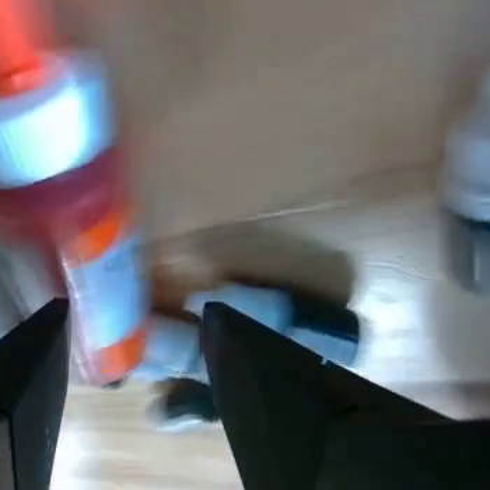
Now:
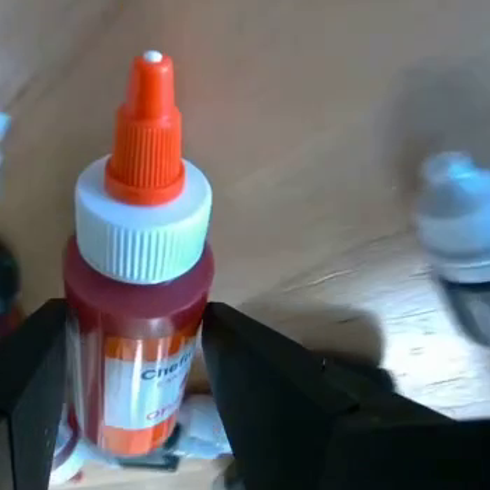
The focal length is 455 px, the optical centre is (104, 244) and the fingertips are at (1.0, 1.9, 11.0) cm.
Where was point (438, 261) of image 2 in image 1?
[464, 193]
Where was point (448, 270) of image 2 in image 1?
[471, 205]
